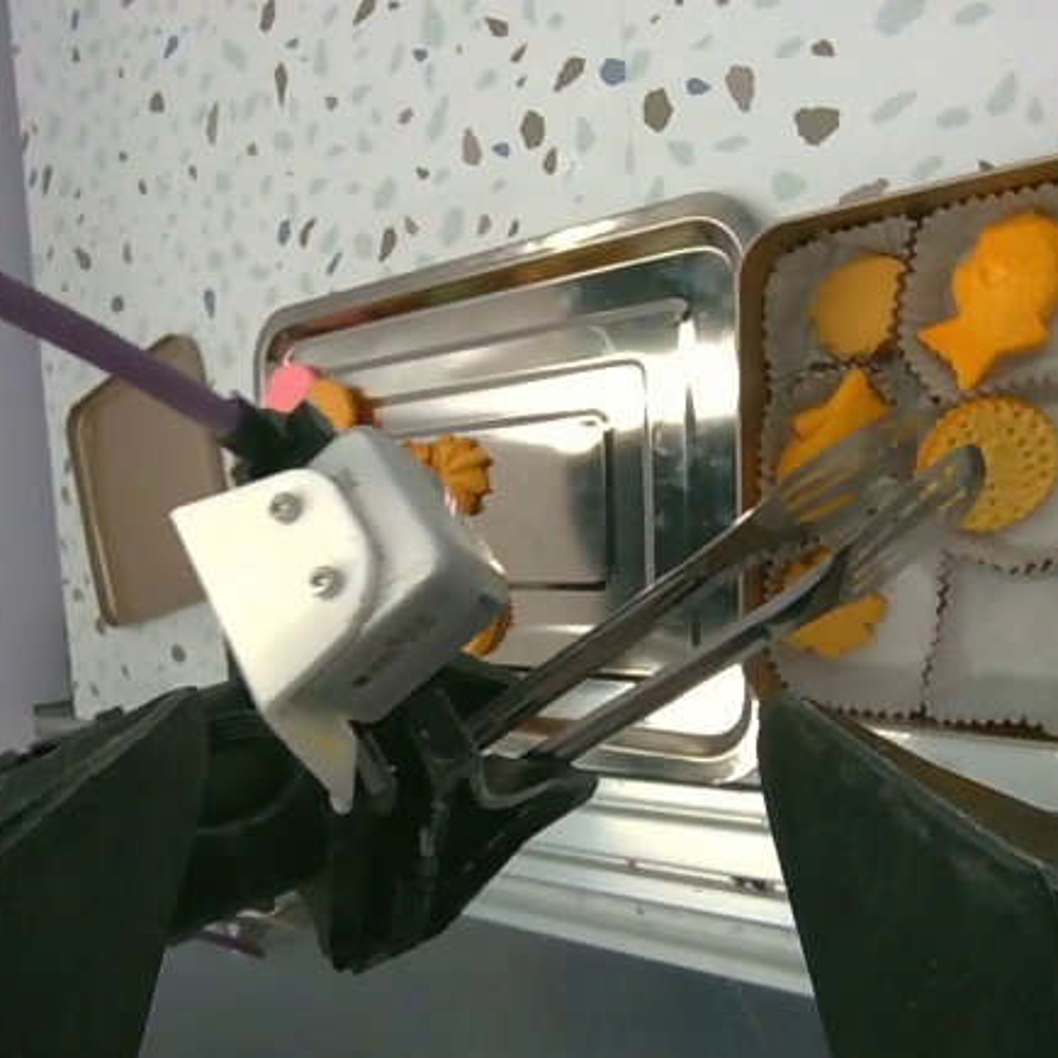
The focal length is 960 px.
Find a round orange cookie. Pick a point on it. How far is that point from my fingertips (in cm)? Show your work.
Where the fingertips would meet: at (479, 713), depth ≈ 14.9 cm
Round orange cookie: at (1013, 431), depth ≈ 33.1 cm
Forward = object depth - fingertip depth = 33.1 - 14.9 = 18.2 cm
Right of the fingertips ≈ 18.4 cm
Down from the fingertips ≈ -7.6 cm
Straight-line distance = sqrt(forward^2 + right^2 + down^2) = sqrt(18.2^2 + 18.4^2 + (-7.6)^2) = 27.0 cm
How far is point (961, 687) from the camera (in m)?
0.350
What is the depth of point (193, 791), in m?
0.144
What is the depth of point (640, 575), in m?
0.455
